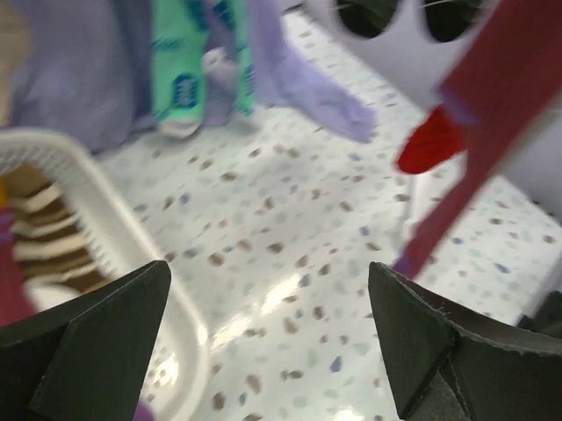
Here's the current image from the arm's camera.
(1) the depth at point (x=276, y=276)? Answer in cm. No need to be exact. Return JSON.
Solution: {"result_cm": 43}
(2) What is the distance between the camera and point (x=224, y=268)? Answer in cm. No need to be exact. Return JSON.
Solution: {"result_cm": 42}
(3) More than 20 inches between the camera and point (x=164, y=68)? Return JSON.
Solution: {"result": false}
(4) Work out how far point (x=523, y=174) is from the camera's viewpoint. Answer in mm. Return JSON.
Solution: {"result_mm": 614}
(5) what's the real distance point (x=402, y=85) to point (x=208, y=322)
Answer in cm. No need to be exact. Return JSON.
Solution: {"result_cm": 59}
